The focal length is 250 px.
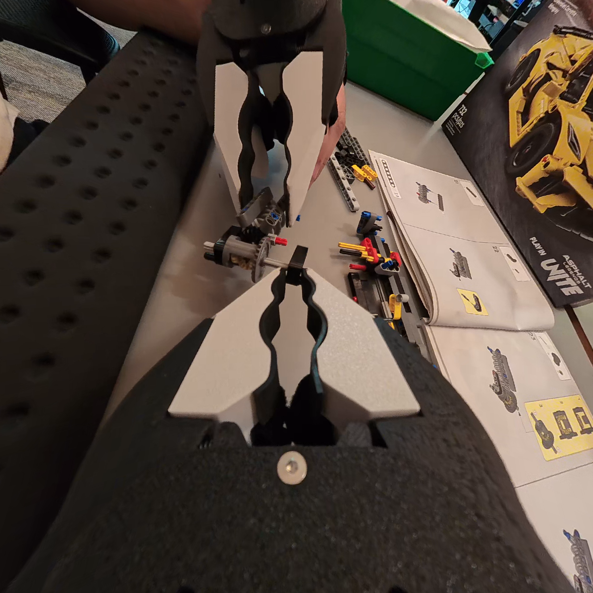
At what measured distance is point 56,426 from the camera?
0.11m

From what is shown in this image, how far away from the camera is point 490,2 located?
105.7 cm

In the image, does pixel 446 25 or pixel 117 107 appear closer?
pixel 117 107

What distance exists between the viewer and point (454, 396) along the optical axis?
0.07 m

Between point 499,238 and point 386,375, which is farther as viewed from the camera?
point 499,238

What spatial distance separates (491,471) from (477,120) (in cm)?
56.1

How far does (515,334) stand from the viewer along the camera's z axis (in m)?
0.28

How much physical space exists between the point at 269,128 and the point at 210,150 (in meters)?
0.08

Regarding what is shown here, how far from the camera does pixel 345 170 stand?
0.980ft

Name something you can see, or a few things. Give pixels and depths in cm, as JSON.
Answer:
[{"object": "green bin", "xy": [404, 54], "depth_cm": 39.0}, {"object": "open instruction booklet", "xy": [449, 244], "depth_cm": 30.5}]

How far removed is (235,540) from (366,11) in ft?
1.79

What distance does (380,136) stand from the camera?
14.98 inches

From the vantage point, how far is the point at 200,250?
0.642 ft

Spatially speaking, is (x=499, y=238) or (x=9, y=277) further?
(x=499, y=238)

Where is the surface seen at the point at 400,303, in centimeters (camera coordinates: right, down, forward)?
(9.5, 0.6, 22.7)

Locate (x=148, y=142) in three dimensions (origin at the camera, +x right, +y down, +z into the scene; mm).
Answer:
(-117, -122, 196)

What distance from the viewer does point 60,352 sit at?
0.12 m

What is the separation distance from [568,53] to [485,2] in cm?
128.5
